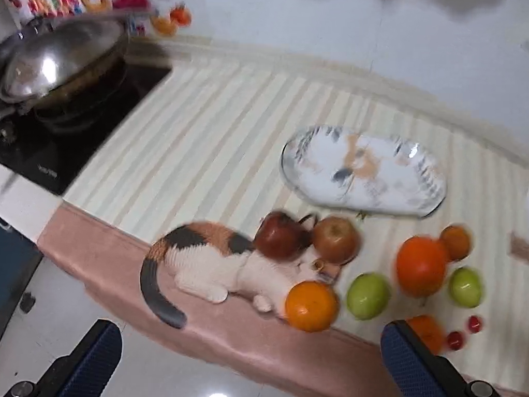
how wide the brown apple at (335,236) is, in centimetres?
5.7 cm
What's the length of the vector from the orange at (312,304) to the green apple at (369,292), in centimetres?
7.1 cm
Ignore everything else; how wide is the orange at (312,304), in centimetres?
6.5 cm
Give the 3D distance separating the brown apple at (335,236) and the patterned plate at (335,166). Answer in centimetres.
16.1 cm
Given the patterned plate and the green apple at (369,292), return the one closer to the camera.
The green apple
